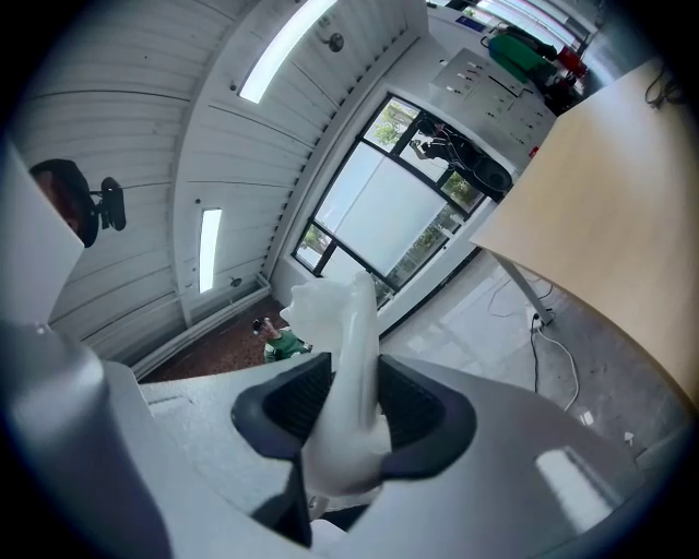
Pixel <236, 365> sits 2.14 m from the camera.
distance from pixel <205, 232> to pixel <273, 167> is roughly 1.16 m
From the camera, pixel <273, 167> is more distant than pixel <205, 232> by 0.54 m.
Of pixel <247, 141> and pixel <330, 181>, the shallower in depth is pixel <247, 141>.
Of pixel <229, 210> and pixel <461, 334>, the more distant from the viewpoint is pixel <229, 210>.
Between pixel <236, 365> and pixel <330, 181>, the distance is 3.37 m.
